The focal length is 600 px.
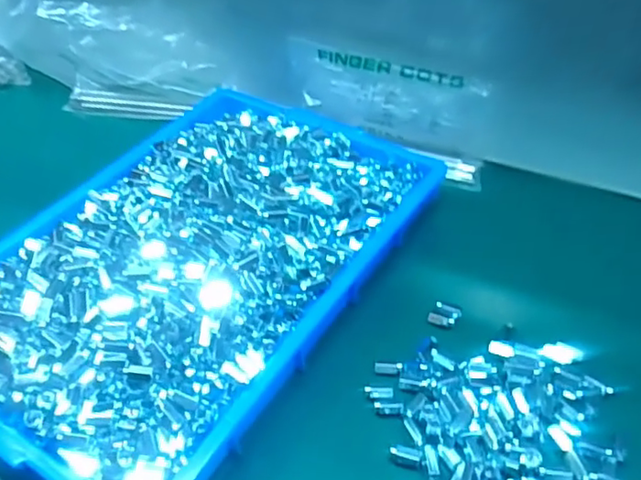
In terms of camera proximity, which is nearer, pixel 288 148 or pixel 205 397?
pixel 205 397

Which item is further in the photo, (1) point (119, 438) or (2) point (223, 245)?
(2) point (223, 245)

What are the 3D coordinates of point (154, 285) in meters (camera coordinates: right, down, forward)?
(-0.121, 0.033, 0.439)

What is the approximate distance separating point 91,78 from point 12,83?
0.525ft

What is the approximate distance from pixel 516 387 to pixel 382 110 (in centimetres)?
31.3

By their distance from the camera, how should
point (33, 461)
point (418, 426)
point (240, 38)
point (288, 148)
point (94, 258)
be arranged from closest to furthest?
point (33, 461), point (418, 426), point (94, 258), point (288, 148), point (240, 38)

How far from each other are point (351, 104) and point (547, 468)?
392 millimetres

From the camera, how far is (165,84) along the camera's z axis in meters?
0.726

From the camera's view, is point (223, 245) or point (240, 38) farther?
point (240, 38)

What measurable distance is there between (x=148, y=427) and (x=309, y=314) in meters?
0.140

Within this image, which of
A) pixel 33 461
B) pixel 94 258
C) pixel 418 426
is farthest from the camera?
pixel 94 258

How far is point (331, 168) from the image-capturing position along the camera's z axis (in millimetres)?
570

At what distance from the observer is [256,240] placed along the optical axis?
48.5 centimetres

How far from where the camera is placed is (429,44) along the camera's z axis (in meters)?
0.645

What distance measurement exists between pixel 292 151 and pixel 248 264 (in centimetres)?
16.3

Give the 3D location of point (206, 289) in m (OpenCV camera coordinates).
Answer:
(-0.083, 0.036, 0.440)

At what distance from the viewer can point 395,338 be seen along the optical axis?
487mm

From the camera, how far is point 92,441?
386mm

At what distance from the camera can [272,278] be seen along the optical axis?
18.38 inches

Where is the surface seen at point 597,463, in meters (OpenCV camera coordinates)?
(0.187, 0.151, 0.408)

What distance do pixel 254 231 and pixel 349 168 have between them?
0.133 m

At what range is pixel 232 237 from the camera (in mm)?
482

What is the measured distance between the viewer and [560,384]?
45.1 centimetres
